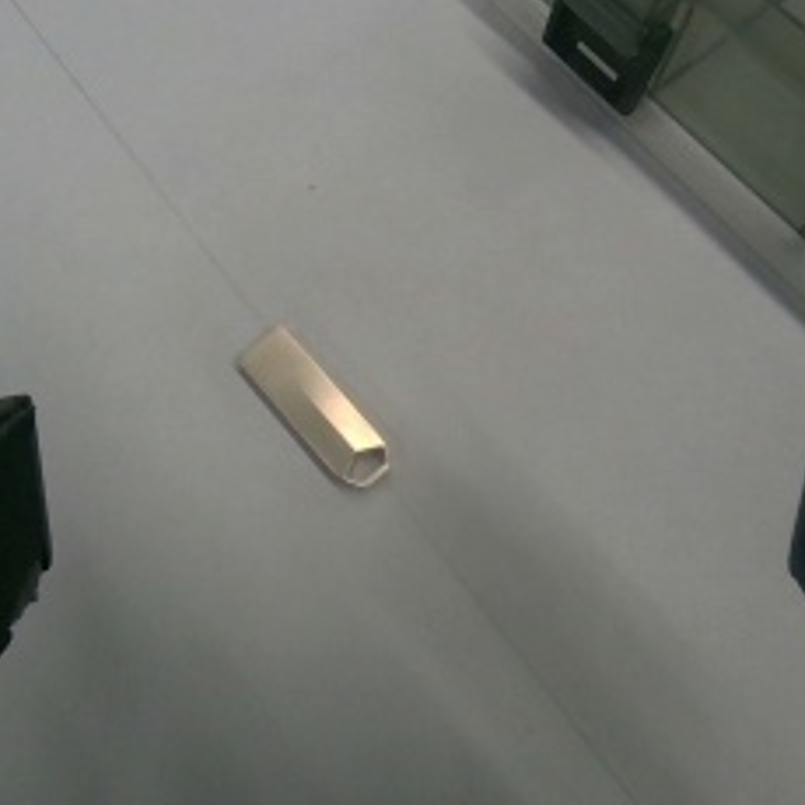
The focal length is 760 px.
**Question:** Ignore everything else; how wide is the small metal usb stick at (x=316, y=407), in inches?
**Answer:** 0.5

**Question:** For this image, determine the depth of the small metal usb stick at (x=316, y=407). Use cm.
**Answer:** 15.6

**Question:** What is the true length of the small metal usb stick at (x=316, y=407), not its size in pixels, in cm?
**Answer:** 3.9

